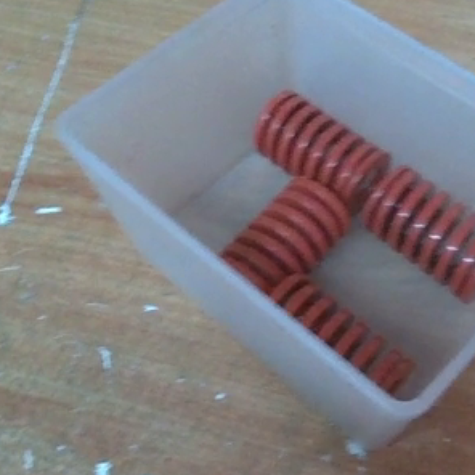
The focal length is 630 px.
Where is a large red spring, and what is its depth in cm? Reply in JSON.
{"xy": [413, 215], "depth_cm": 23.2}
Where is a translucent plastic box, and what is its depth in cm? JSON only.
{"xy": [162, 137], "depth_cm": 23.0}
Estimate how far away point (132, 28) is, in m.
0.32
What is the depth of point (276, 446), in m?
0.22
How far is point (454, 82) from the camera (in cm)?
20.6
